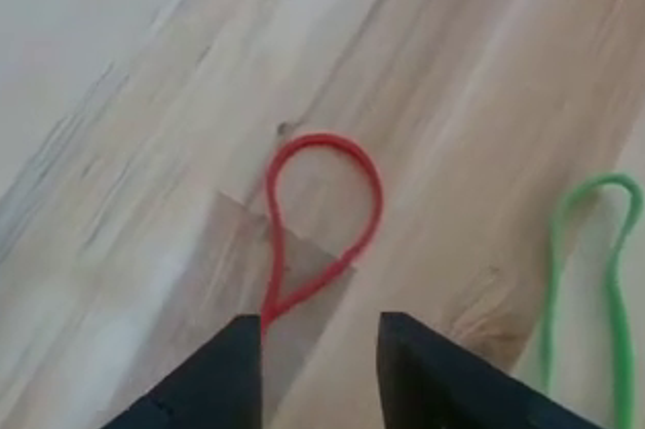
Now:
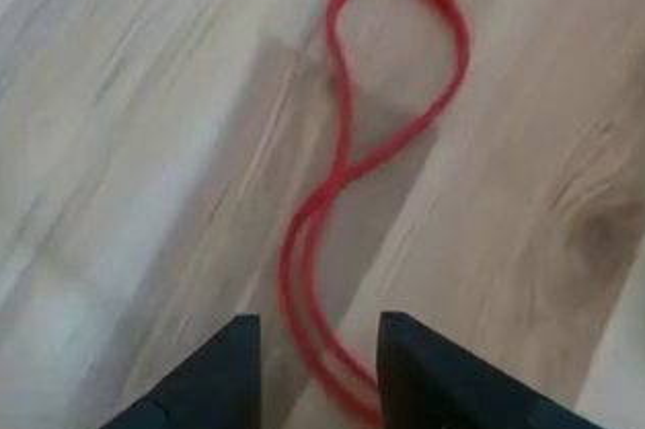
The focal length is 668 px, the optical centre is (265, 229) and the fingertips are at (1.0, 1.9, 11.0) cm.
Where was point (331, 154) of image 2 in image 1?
[266, 291]
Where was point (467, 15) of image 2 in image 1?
[382, 174]
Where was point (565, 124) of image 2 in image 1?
[457, 267]
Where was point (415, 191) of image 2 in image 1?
[333, 321]
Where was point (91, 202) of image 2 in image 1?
[76, 334]
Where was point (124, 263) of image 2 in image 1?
[100, 380]
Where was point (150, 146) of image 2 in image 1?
[126, 285]
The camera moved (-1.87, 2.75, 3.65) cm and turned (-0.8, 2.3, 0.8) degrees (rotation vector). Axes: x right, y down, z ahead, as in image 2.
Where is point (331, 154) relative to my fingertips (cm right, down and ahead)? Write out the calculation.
Same point in image 1: (266, 291)
Lens distortion: small
Corrected for the turn = (266, 291) rotated by (0.8, -2.3, -0.8) degrees = (240, 282)
Disparity in y = 282 − 154 = 128 px
Pixels from centre = 282 − 229 = 53 px
Depth = (focal length × move down − pixels from centre × move ahead) / disparity = (668 × 2.75 − 53 × 3.65) / 128 = (1837 − 193.45) / 128 = 1643.55 / 128 = 12.8 cm
Right of the camera = (x − centre x) × depth / focal length = (331 − 265) × 12.8 / 668 = 1.3 cm
Down from the camera = (y − centre y) × depth / focal length = (154 − 229) × 12.8 / 668 = -1.4 cm
From the fingertips = (right, down, depth) − fingertips = (1.3, -1.4, 12.8) − (1.0, 1.9, 11.0) = (0.3, -3.3, 1.8) cm
Between the fingers? no
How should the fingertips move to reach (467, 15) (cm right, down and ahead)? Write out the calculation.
Same point in image 1: (382, 174)
Lens distortion: small
Corrected for the turn = (382, 174) rotated by (0.8, -2.3, -0.8) degrees = (354, 164)
Disparity in y = 164 − 15 = 149 px
Pixels from centre = 164 − 229 = -65 px
Depth = (focal length × move down − pixels from centre × move ahead) / disparity = (668 × 2.75 − (-65) × 3.65) / 149 = (1837 − (-237.25)) / 149 = 2074.25 / 149 = 13.9 cm
Right of the camera = (x − centre x) × depth / focal length = (467 − 265) × 13.9 / 668 = 4.2 cm
Down from the camera = (y − centre y) × depth / focal length = (15 − 229) × 13.9 / 668 = -4.5 cm
From the fingertips = (right, down, depth) − fingertips = (4.2, -4.5, 13.9) − (1.0, 1.9, 11.0) = (3.2, -6.4, 2.9) cm
Between the fingers? no
